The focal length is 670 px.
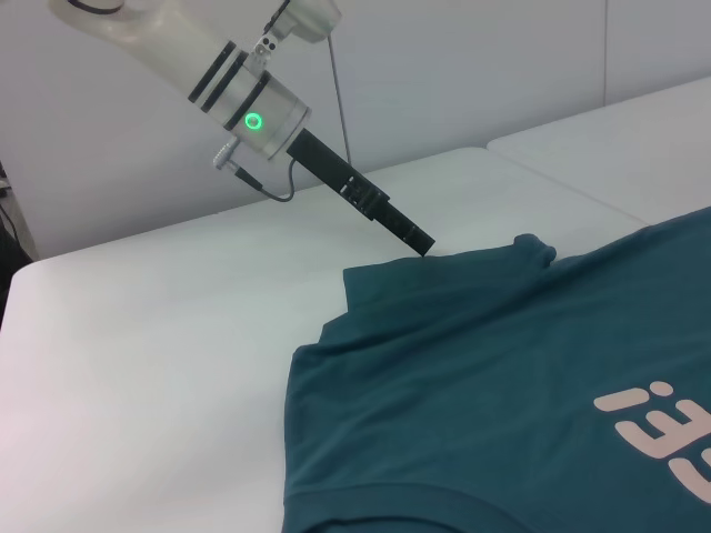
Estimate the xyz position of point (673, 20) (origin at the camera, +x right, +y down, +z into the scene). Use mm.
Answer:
(442, -353, 965)

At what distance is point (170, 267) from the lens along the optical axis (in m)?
0.721

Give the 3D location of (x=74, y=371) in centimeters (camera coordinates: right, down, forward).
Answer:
(-23.9, 8.6, 56.4)

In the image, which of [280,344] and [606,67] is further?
[606,67]

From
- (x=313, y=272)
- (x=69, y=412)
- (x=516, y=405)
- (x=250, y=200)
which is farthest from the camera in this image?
(x=250, y=200)

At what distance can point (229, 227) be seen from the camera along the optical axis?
796mm

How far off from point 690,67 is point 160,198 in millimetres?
787

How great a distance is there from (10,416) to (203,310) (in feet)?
0.583

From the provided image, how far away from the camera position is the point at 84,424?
0.496 metres

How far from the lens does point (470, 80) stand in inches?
35.67

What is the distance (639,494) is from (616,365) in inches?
4.48

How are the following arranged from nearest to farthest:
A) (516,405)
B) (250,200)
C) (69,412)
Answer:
(516,405), (69,412), (250,200)

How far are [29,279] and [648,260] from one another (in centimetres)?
63.2

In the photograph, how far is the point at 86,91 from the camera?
0.766 metres

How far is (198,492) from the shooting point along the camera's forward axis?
418mm

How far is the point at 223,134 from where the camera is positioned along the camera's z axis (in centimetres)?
83.8

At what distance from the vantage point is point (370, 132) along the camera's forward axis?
2.935ft

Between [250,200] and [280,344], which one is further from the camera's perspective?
[250,200]

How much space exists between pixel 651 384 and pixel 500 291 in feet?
0.495

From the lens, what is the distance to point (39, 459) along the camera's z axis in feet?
1.540

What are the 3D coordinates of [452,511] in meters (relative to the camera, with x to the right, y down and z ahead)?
(0.049, 0.133, 0.371)

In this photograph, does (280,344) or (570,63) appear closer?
(280,344)

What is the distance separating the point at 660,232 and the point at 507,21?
0.407 metres
